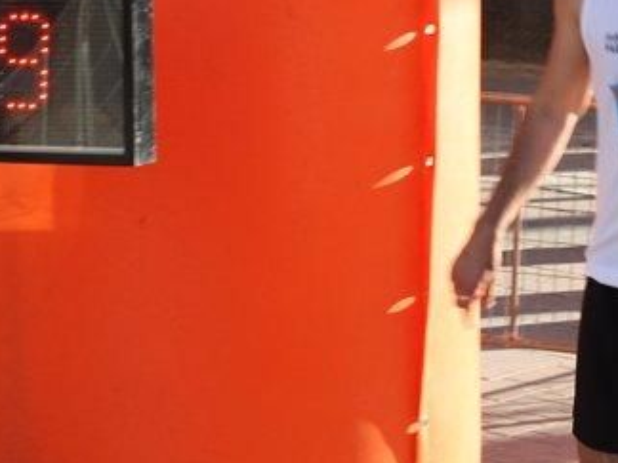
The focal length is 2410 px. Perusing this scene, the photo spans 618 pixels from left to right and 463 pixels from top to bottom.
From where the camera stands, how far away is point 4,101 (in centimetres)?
507

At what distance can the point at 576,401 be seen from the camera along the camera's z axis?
16.7ft

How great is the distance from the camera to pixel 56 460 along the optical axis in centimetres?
575

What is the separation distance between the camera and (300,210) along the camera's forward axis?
18.4 feet

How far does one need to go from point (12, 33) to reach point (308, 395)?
118 centimetres

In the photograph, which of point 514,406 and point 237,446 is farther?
point 514,406

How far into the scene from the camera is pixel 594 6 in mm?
5057

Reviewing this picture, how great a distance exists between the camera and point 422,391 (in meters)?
5.81

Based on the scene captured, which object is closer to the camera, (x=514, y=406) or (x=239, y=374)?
(x=239, y=374)

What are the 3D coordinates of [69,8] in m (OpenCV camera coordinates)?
(-0.49, -0.46, 4.97)

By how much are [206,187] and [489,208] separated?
78 centimetres

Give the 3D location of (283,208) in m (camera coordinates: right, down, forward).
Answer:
(-0.06, -0.05, 5.60)

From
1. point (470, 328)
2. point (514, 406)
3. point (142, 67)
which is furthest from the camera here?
point (514, 406)

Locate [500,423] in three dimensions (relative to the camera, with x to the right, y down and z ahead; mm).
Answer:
(667, 671, 8406)

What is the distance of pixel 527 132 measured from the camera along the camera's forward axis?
5.26 metres

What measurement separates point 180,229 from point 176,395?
0.39 meters

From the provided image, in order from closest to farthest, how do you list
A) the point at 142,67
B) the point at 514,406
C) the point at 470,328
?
the point at 142,67 < the point at 470,328 < the point at 514,406

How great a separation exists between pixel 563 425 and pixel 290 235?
9.91 feet

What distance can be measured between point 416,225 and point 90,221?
767 mm

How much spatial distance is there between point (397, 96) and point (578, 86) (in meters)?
0.60

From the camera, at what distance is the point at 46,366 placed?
5727 millimetres

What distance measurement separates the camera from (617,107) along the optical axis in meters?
5.02
